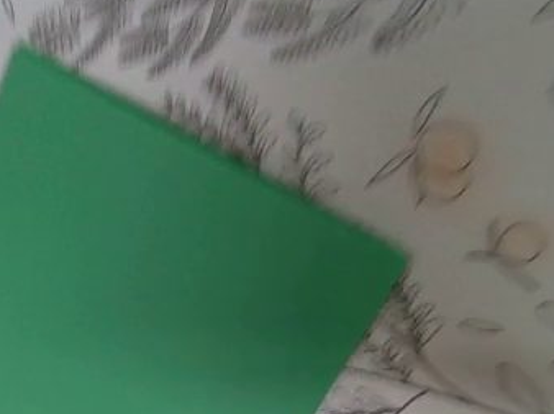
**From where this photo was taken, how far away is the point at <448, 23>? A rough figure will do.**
12 centimetres.

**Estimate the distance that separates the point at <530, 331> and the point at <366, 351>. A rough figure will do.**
3 centimetres.

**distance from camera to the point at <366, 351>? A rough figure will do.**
12 centimetres.

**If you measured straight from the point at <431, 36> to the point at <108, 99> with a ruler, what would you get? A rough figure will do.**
6 centimetres.

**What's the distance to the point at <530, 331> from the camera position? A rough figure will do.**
12 centimetres.

